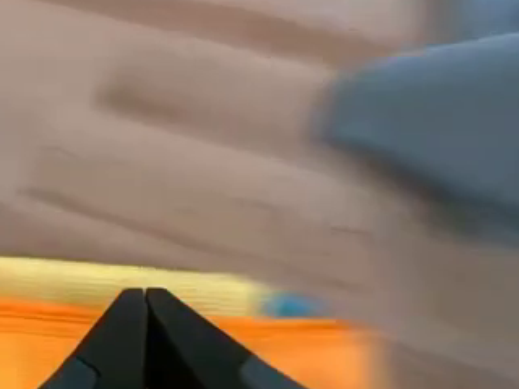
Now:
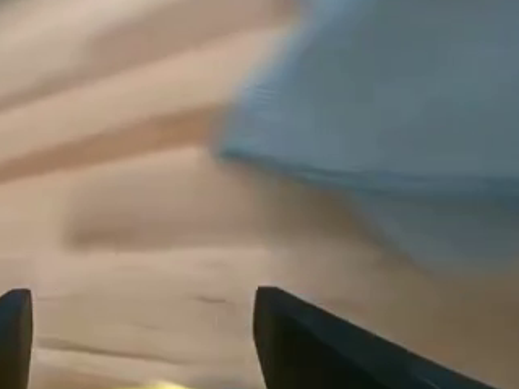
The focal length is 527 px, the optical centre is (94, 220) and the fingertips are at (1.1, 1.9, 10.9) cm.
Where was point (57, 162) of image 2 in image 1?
[106, 5]
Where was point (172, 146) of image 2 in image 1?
[259, 49]
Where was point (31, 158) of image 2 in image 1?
out of view
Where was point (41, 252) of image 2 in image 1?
[60, 97]
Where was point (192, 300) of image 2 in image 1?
[245, 203]
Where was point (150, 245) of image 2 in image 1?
[214, 138]
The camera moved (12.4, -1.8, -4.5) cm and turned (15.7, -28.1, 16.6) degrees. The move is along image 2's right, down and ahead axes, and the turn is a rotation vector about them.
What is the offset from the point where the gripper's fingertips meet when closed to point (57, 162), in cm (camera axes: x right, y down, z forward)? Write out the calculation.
In image 1: (106, 5)
Lens distortion: small
With the camera's turn undone = (106, 5) rotated by (-15.7, 28.1, -16.6) degrees = (329, 113)
Shift in x = 329 - 57 = 272 px
Pixels from centre = 329 - 94 = 235 px
Depth = (focal length × move right - pixels from centre × move ahead) / shift = (527 × 12.4 - 235 × (-4.5)) / 272 = (6534.8 - (-1057.5)) / 272 = 7592.3 / 272 = 27.9 cm
Right of the camera = (x - centre x) × depth / focal length = (57 - 94) × 27.9 / 527 = -2.0 cm
Down from the camera = (y - centre y) × depth / focal length = (162 - 220) × 27.9 / 527 = -3.1 cm
From the fingertips = (right, down, depth) - fingertips = (-2.0, -3.1, 27.9) - (1.1, 1.9, 10.9) = (-3.1, -5.0, 17.0) cm
Between the fingers? no
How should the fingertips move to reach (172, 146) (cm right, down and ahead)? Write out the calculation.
In image 1: (259, 49)
Lens distortion: small
With the camera's turn undone = (259, 49) rotated by (-15.7, 28.1, -16.6) degrees = (539, 81)
Shift in x = 539 - 172 = 367 px
Pixels from centre = 539 - 94 = 445 px
Depth = (focal length × move right - pixels from centre × move ahead) / shift = (527 × 12.4 - 445 × (-4.5)) / 367 = (6534.8 - (-2002.5)) / 367 = 8537.3 / 367 = 23.3 cm
Right of the camera = (x - centre x) × depth / focal length = (172 - 94) × 23.3 / 527 = 3.4 cm
Down from the camera = (y - centre y) × depth / focal length = (146 - 220) × 23.3 / 527 = -3.3 cm
From the fingertips = (right, down, depth) - fingertips = (3.4, -3.3, 23.3) - (1.1, 1.9, 10.9) = (2.3, -5.2, 12.4) cm
Between the fingers? no
